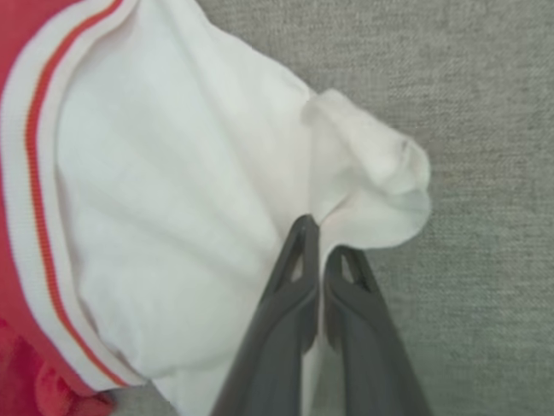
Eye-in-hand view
3D dist the spot at pixel (467, 162) to the spot at pixel (174, 74): 0.087 metres
the spot at pixel (265, 155) range from camera: 0.113 metres
the spot at pixel (174, 74) distance from lens: 0.124 metres
viewer distance to the spot at pixel (230, 128): 0.119 metres
depth to the spot at pixel (467, 162): 0.107 metres
straight-line distance the spot at pixel (265, 155) to the spot at pixel (70, 2): 0.080 metres
greater camera distance (the spot at pixel (70, 2), the spot at pixel (422, 129)): The spot at pixel (70, 2)
depth reading for the spot at pixel (74, 14): 0.128 metres
